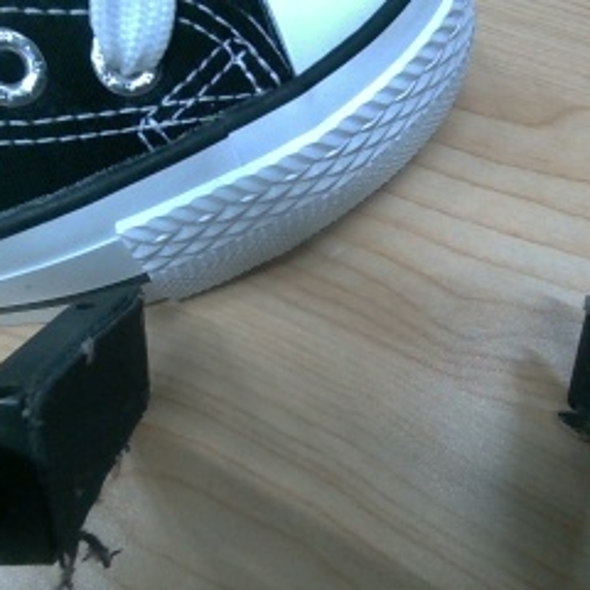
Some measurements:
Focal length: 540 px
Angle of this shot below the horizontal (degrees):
63 degrees
